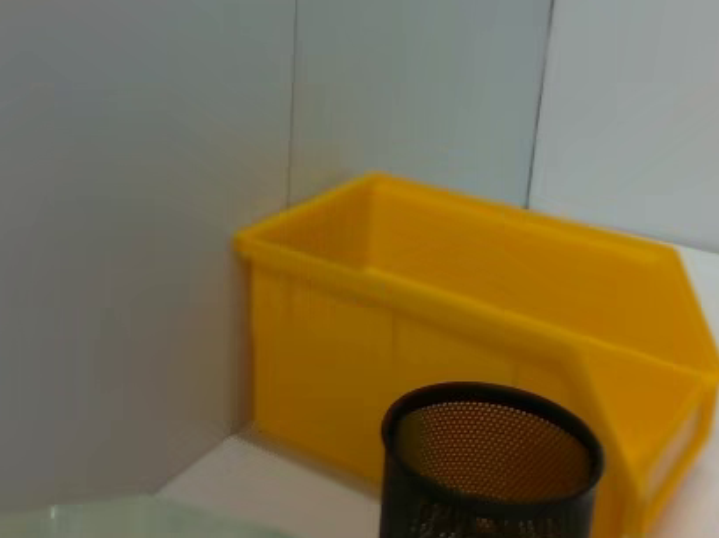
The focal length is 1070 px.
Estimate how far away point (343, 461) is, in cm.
56.4
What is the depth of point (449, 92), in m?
0.759
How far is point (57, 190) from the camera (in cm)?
43.8
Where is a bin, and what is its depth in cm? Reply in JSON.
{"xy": [473, 308], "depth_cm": 48.2}
